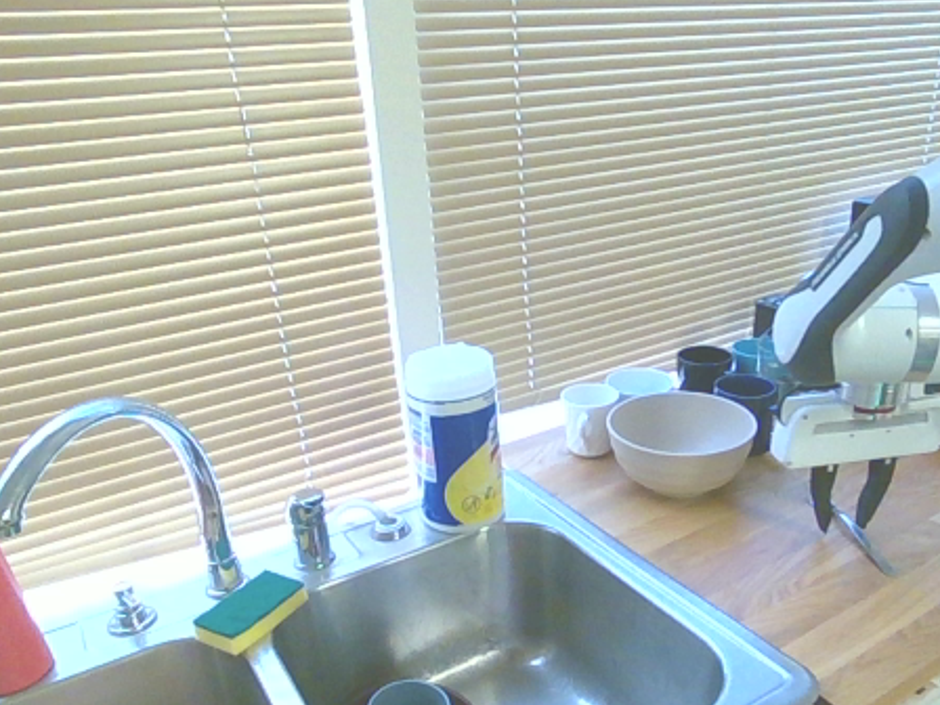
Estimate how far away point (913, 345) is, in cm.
73.6
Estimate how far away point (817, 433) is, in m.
0.890
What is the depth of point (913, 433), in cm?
91.2
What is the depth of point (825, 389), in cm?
88.2
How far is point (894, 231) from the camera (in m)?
0.607
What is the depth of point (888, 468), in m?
0.934
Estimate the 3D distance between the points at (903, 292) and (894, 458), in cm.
25.5
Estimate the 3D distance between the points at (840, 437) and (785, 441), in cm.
6.3
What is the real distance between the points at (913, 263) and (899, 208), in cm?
4.3
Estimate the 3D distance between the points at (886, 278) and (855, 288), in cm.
2.7
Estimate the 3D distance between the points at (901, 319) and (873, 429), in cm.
19.9
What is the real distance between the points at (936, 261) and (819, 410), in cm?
29.5
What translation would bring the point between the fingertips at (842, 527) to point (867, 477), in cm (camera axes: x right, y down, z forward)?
2.3, -6.1, -1.6
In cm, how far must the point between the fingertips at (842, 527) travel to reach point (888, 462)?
9.6
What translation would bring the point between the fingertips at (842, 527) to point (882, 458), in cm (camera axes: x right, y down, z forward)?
2.6, -8.4, -4.4
